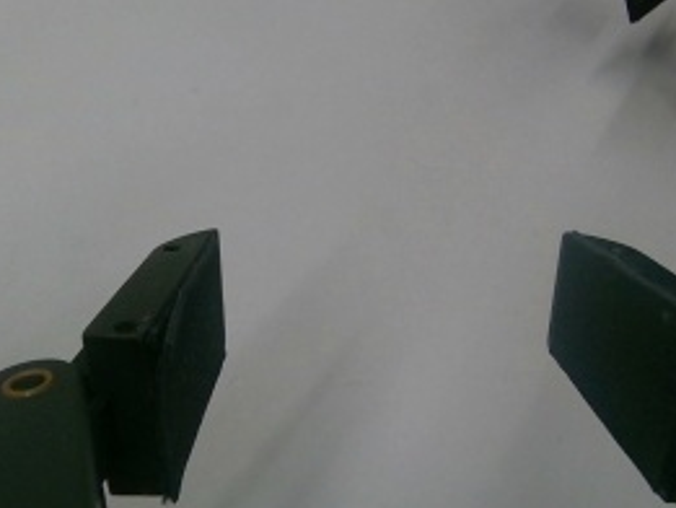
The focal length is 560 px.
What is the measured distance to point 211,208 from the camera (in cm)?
19.7

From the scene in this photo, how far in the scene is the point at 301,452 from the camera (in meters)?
0.155

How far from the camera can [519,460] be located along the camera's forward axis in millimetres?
164

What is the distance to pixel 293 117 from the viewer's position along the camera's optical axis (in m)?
0.230

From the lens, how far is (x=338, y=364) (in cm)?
17.2

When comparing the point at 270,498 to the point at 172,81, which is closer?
the point at 270,498

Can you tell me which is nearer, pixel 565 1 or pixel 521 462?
pixel 521 462

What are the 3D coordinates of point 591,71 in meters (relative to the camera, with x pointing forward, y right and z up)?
(0.287, 0.128, 0.092)

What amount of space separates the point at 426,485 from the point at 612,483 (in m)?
0.058

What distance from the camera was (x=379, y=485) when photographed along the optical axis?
0.154m

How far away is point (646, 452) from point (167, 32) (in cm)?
24.1

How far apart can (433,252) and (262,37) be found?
131mm

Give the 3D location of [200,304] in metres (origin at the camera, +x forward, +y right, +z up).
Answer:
(0.091, -0.022, -0.008)

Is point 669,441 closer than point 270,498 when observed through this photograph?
Yes

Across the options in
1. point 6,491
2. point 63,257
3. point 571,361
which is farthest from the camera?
point 63,257

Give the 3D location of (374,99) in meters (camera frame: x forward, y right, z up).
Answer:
(0.245, 0.016, 0.067)

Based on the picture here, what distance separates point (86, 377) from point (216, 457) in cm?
8.8

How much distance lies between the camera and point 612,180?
0.797 feet

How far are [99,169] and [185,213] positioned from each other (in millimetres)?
36

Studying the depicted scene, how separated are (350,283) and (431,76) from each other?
0.404 feet

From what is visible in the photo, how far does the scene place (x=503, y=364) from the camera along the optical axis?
18.2 centimetres

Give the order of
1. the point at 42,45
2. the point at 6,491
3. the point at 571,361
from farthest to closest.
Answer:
the point at 42,45, the point at 571,361, the point at 6,491

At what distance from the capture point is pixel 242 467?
0.493ft
